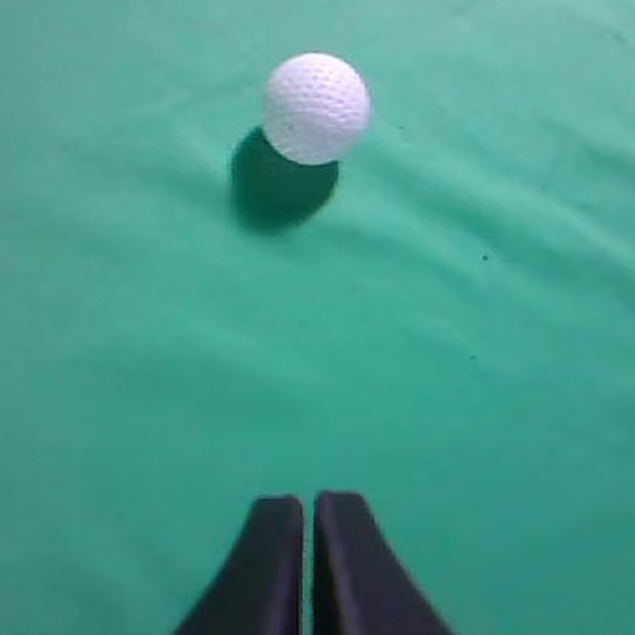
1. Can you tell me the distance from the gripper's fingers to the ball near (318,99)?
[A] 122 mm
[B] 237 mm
B
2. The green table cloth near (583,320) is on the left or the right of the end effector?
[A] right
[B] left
A
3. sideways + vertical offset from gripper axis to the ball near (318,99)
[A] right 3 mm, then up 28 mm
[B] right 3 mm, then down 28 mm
A
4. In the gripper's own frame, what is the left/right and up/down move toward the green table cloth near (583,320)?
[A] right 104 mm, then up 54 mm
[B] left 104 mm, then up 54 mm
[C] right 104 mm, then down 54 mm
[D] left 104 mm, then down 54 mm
C
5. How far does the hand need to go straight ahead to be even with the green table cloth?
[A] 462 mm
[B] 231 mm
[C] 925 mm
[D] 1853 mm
B
